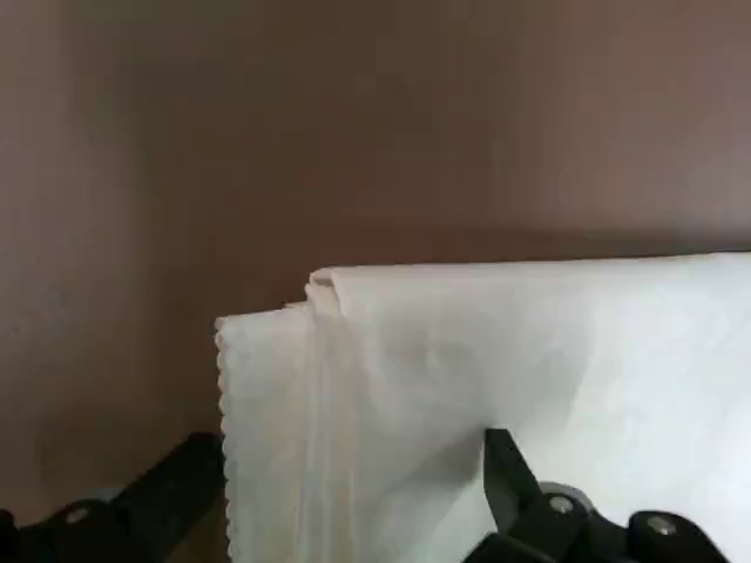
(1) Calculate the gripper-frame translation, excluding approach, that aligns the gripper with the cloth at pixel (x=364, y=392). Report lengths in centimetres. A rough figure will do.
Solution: 0 centimetres right, 2 centimetres up
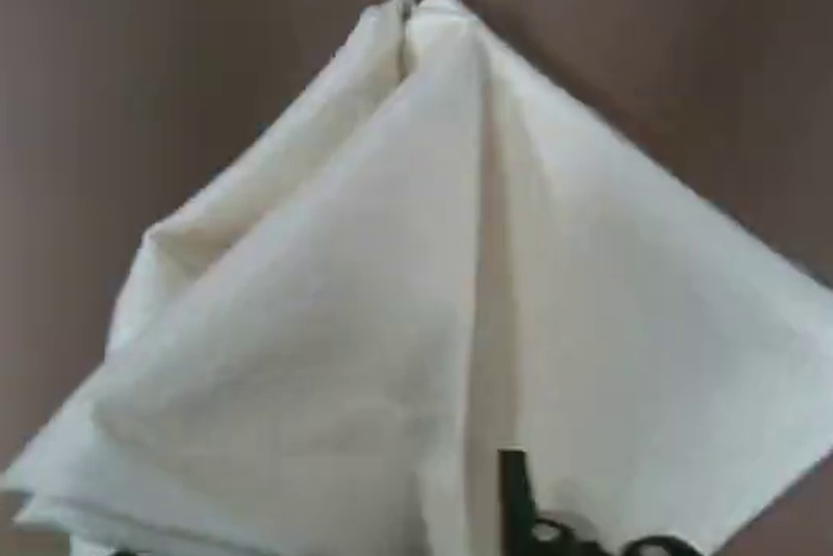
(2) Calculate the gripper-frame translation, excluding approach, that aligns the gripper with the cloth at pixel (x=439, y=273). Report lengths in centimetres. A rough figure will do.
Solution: 0 centimetres right, 5 centimetres up
